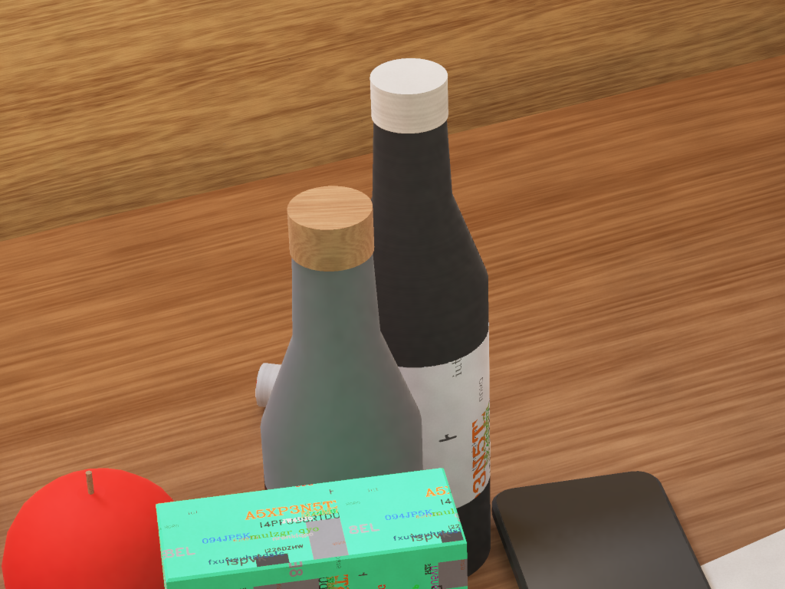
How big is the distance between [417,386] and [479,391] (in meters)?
0.032

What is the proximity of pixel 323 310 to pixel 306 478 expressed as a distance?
67 mm

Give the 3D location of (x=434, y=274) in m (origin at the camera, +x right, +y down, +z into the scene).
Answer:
(0.017, -0.008, 0.926)

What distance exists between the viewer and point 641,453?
1080 millimetres

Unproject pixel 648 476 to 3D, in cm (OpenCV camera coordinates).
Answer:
(11.5, 8.2, 105.0)

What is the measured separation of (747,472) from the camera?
1.066m

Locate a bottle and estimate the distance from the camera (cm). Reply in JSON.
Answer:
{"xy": [336, 357], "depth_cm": 83.5}

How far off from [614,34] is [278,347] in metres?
0.352

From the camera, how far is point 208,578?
0.717 m

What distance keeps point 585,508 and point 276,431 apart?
0.223 meters

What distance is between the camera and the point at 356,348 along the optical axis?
835mm

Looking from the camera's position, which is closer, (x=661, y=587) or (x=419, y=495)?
(x=419, y=495)

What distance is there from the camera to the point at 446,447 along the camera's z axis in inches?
38.02

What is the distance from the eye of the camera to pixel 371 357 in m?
0.841

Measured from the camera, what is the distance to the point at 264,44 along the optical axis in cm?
130.3

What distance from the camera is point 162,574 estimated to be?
0.939m

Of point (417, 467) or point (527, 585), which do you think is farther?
point (527, 585)

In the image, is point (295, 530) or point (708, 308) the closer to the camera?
point (295, 530)
